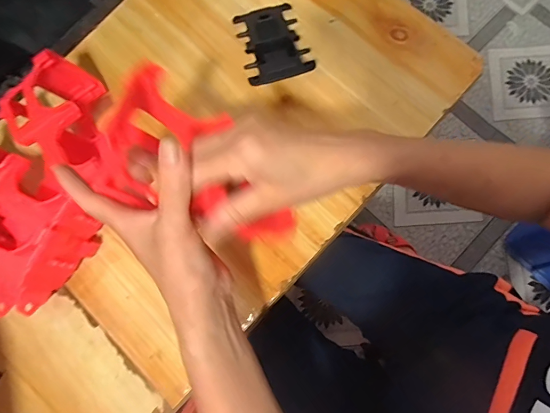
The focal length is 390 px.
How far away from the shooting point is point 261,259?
1.364 feet

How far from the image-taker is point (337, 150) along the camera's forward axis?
0.26 m

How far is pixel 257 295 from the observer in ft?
1.36

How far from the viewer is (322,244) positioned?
1.354ft

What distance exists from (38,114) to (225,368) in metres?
0.33

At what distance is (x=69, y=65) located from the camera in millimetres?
451

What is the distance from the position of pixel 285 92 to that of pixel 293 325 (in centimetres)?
28.7

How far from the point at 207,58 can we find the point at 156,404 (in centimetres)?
39.1

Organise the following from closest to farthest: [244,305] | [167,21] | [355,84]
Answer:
1. [244,305]
2. [355,84]
3. [167,21]

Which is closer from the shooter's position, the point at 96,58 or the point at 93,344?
the point at 93,344

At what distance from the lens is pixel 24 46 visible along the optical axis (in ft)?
1.70

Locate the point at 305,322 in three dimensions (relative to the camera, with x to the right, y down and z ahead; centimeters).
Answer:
(4.3, 15.2, 50.7)

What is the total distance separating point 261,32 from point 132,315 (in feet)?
1.14

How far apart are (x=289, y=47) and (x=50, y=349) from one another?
1.354 ft

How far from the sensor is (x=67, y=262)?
1.347 feet

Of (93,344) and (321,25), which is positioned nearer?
(93,344)

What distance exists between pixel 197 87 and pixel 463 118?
2.523ft

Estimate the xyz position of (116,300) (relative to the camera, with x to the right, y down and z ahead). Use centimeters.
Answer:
(-16.4, 9.9, 42.9)

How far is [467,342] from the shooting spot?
0.39m

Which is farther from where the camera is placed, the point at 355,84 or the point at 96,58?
the point at 96,58

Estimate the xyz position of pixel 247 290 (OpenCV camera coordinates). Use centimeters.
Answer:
(-2.7, 8.8, 41.4)

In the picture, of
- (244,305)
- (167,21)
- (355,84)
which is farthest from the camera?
(167,21)

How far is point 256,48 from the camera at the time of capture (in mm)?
449
